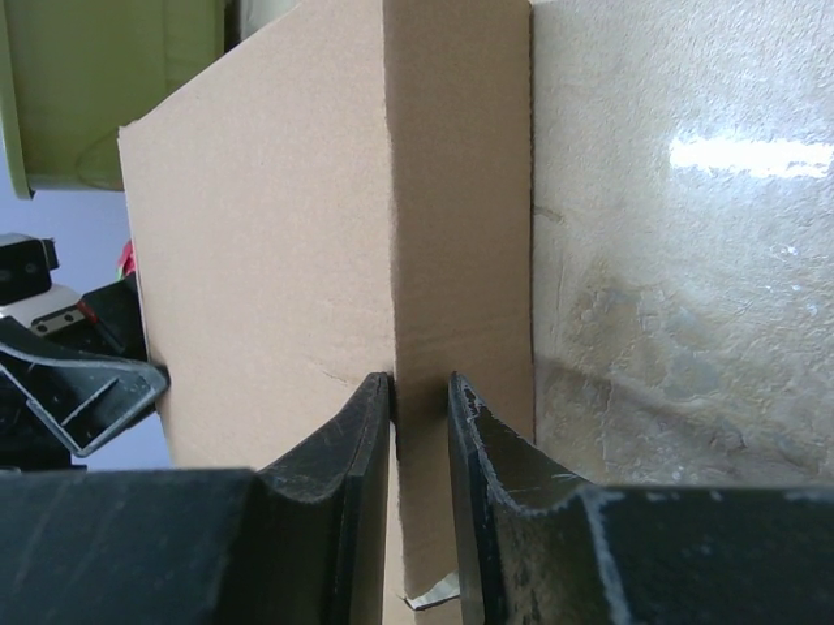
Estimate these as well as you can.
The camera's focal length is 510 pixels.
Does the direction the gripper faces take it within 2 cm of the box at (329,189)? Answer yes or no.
no
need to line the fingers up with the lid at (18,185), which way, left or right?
I'm going with left.
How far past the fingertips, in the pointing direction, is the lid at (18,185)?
Close to 24.2 cm.
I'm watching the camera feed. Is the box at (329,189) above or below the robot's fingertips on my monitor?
The box at (329,189) appears above the robot's fingertips in the picture.
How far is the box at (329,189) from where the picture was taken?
Depth: 14.8 cm.
